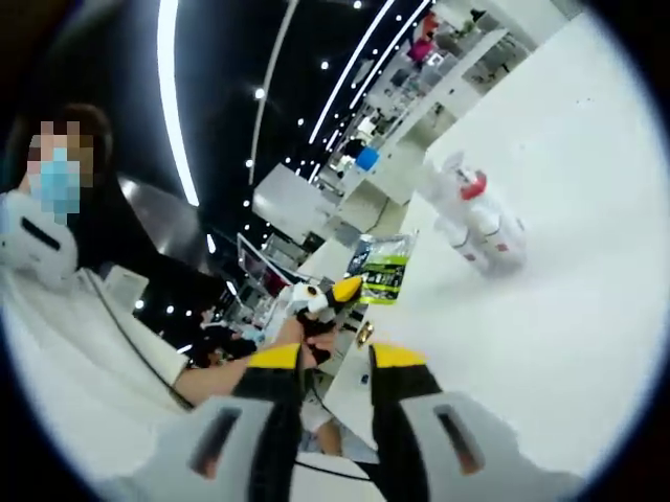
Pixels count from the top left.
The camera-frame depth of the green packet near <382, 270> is 312 millimeters.
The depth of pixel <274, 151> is 4495 millimeters.
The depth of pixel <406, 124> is 2438 millimeters.
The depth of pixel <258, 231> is 5539 millimeters.
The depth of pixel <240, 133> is 2952 millimeters.
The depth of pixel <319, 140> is 5492 millimeters.
